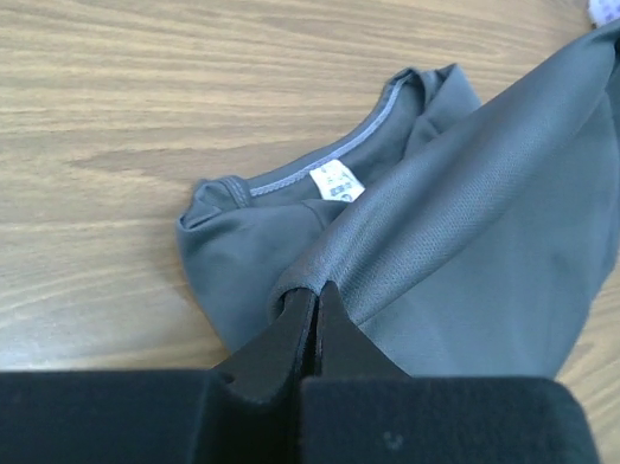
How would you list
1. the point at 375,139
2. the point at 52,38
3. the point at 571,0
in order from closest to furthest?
the point at 52,38 → the point at 375,139 → the point at 571,0

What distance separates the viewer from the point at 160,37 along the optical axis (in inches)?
9.81

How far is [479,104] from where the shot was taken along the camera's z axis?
32.2cm

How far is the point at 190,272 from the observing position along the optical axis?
0.214 m

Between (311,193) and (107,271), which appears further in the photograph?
(311,193)

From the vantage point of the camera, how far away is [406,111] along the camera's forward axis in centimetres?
30.1

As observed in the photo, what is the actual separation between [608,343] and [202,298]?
297mm

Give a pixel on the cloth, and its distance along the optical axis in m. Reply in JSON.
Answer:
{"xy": [490, 192], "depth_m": 0.179}

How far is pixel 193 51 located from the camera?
25.5 cm

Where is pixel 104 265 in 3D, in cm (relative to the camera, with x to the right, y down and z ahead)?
(-8.8, 1.5, 20.5)

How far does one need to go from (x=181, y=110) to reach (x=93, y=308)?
107 mm

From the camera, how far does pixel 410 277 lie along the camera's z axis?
16.3cm

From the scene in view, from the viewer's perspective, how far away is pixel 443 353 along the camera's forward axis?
0.763 feet

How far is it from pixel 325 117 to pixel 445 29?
15.0 cm

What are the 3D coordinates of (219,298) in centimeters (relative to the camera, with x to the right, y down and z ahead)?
(-4.1, 3.0, 21.4)

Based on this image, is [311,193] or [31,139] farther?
[311,193]

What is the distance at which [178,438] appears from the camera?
3.3cm

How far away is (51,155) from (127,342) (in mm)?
89
